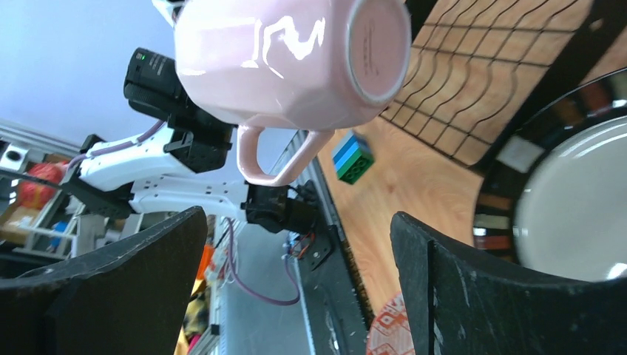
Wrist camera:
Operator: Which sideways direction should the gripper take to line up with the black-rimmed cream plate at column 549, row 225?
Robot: right
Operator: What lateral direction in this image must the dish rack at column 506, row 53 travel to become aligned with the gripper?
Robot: left
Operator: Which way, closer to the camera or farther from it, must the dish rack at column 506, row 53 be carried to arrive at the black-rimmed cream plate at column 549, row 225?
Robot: closer
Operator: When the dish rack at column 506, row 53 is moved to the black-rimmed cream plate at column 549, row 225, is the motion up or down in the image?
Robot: down
